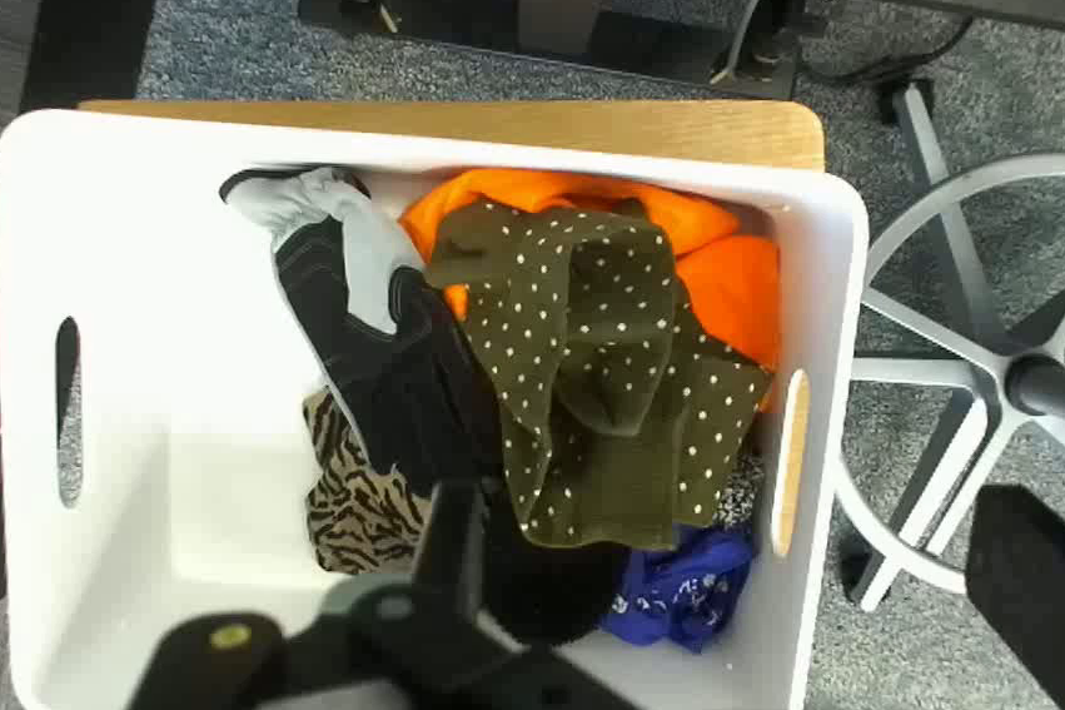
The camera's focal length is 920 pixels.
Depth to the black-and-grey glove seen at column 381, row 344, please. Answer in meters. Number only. 0.527
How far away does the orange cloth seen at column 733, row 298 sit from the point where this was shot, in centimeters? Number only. 50.7
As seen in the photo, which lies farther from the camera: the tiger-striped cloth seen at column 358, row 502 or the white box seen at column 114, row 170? tiger-striped cloth
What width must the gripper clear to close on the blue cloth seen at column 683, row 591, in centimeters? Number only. 7.1
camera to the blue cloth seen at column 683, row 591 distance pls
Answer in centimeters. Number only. 53.8
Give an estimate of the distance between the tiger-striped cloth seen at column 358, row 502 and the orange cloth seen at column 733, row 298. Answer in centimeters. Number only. 25.3
